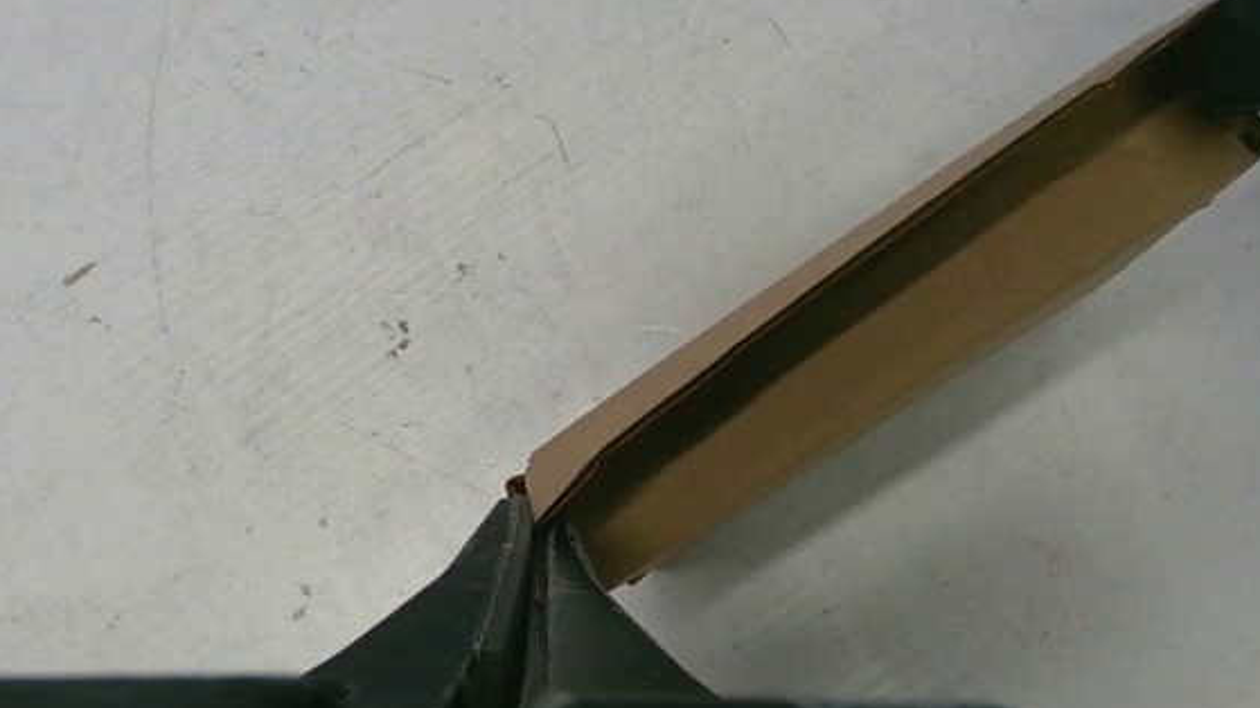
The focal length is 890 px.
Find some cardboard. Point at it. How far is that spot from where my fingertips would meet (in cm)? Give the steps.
Where the fingertips would meet: at (535, 527), depth: about 14.9 cm
Cardboard: at (1044, 210), depth: about 14.4 cm
Ahead = object depth - fingertip depth = 14.4 - 14.9 = -0.5 cm
Right of the fingertips: about 8.3 cm
Down from the fingertips: about -5.2 cm
Total distance = sqrt(ahead^2 + right^2 + down^2) = sqrt((-0.5)^2 + 8.3^2 + (-5.2)^2) = 9.8 cm
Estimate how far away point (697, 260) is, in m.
0.238
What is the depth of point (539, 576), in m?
0.112
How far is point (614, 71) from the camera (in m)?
0.252
